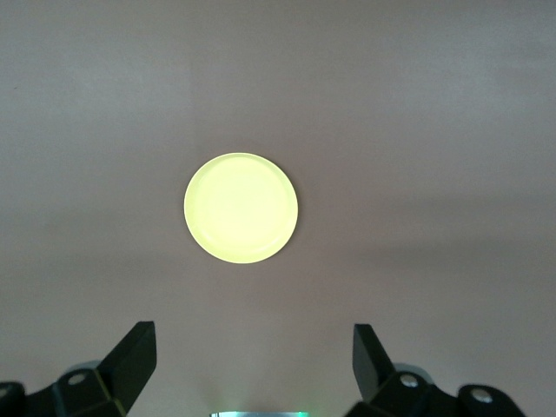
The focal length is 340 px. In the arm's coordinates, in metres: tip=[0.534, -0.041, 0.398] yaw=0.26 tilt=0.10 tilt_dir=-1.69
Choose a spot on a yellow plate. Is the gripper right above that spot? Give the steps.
Yellow plate: at (240, 203)
Spot straight below the gripper: (280, 195)
Error right in the image ≈ -0.067 m
Error up in the image ≈ -0.014 m
Image right, in the arm's axes = (cos(yaw), sin(yaw)) = (cos(0.26), sin(0.26)) = (0.966, 0.257)
Image up, in the arm's axes = (-sin(yaw), cos(yaw)) = (-0.257, 0.966)
Move = error right * image right + error up * image up = -0.067 * (0.966, 0.257) + (-0.014) * (-0.257, 0.966) = (-0.061, -0.031) m
Target = tip + move = (0.534, -0.041) + (-0.061, -0.031) = (0.473, -0.072) m
Distance to move = sqrt((-0.061)^2 + (-0.031)^2) = 0.068 m
Lined up (within 0.02 m)? 0.068 >= 0.02, so no
